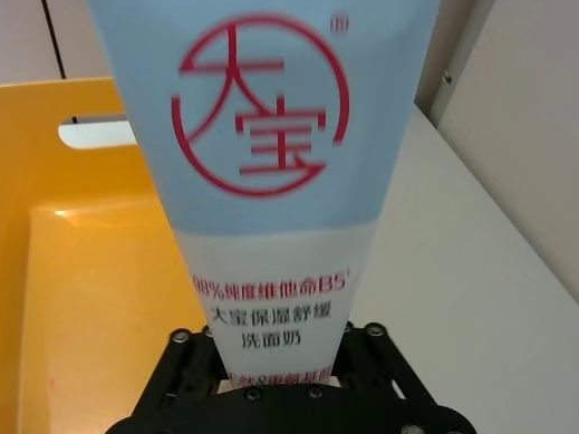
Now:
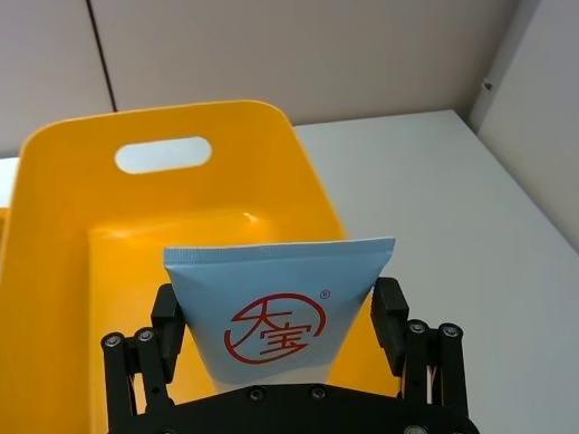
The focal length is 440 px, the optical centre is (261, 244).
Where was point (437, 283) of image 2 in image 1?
[393, 272]
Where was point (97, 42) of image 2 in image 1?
[44, 11]
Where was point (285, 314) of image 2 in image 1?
moved
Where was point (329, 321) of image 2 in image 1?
moved
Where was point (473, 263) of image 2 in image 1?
[429, 253]
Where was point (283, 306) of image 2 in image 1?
moved
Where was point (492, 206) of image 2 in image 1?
[450, 198]
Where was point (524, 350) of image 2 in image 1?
[477, 339]
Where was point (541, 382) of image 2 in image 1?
[492, 370]
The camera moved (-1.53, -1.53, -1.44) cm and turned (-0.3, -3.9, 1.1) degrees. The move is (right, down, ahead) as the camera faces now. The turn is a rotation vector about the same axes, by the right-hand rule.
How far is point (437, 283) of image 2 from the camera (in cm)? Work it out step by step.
Match in image 1: (393, 272)
Lens distortion: small
Corrected for the turn = (393, 272) rotated by (0.3, 3.9, -1.1) degrees = (427, 267)
Parallax in y = 267 - 283 = -16 px
Pixels from centre = 267 - 244 = 23 px
Depth = (focal length * move down - pixels from centre * move ahead) / parallax = (440 * (-1.53) - 23 * (-1.44)) / (-16) = (-673.2 - (-33.12)) / (-16) = -640.08 / (-16) = 40.0 cm
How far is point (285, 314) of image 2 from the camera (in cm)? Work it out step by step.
Match in image 1: it moved, so can't triangulate
Estimated depth ≈ 16.5 cm
